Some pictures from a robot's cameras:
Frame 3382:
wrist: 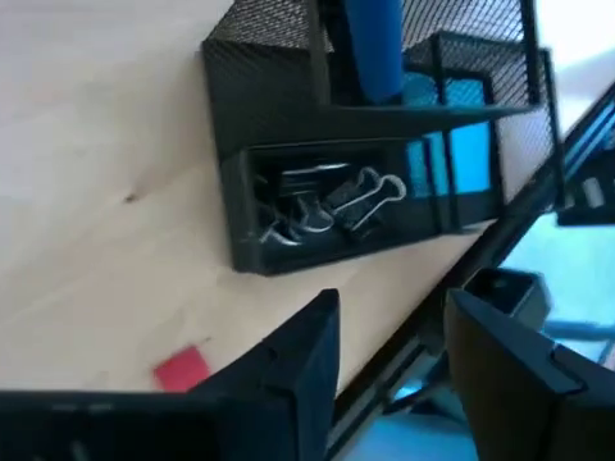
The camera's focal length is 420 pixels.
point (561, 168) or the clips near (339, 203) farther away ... Point (561, 168).
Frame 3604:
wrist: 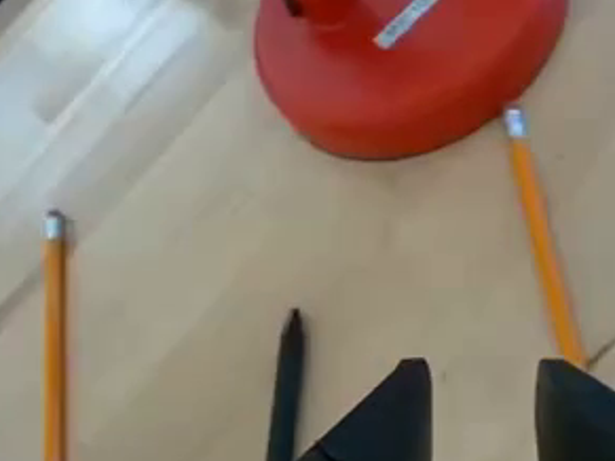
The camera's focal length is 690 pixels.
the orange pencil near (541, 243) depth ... 243 millimetres.
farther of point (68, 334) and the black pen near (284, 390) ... Point (68, 334).
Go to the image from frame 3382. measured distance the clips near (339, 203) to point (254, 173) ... 50 millimetres.
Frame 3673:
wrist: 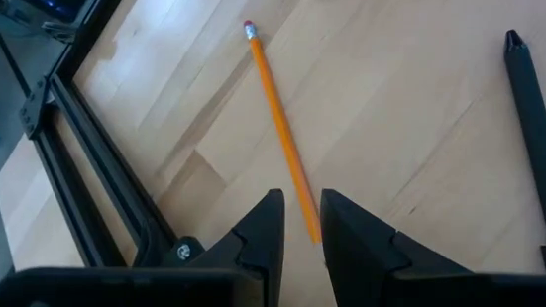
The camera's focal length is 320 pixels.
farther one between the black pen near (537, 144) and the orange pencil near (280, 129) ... The orange pencil.
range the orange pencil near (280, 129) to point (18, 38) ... 3352 millimetres.
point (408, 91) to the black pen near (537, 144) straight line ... 63 millimetres.
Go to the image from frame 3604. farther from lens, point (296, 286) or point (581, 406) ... Point (296, 286).
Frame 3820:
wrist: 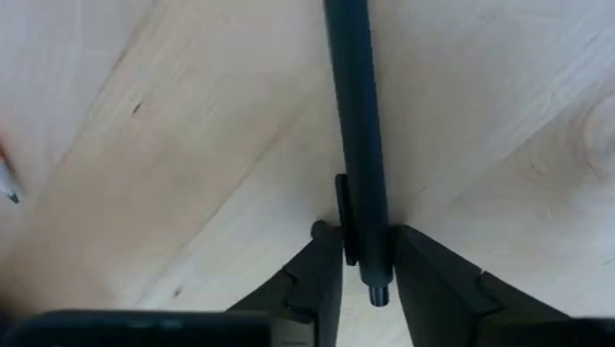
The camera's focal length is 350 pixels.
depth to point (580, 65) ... 75 millimetres.
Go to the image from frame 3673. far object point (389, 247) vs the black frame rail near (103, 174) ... The black frame rail near (103, 174).
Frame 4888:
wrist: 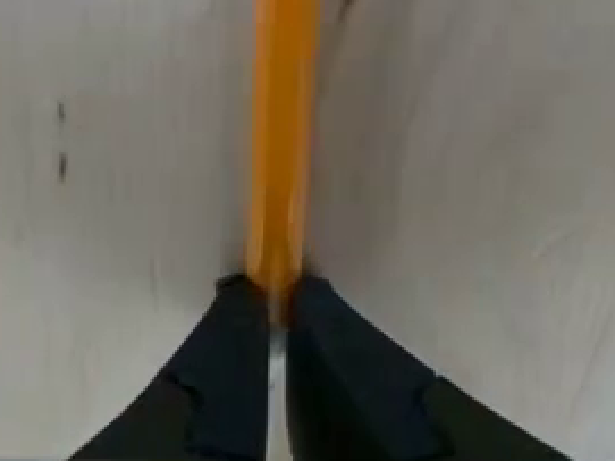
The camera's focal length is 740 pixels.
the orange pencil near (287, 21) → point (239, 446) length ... 48 millimetres.
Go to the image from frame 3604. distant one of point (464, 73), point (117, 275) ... Point (117, 275).
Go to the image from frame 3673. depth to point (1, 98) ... 2437 millimetres.
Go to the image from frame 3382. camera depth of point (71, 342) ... 171 millimetres.
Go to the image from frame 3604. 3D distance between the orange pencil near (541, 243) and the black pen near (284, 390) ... 115 millimetres.
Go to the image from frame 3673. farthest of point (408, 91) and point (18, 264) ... Point (18, 264).
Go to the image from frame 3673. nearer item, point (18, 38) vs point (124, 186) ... Point (124, 186).
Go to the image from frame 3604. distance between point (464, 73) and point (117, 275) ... 194 millimetres.
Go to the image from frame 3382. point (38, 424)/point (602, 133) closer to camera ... Point (38, 424).
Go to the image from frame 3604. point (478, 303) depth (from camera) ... 250 millimetres.
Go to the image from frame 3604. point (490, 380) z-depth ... 236 millimetres.
